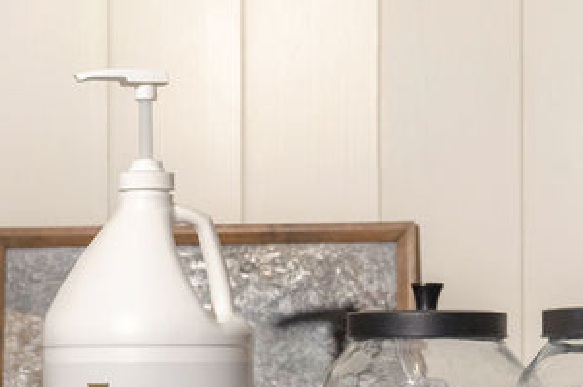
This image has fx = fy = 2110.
### Which sits in front relative to the camera, the pump nozzle or the framed artwork?
The pump nozzle.

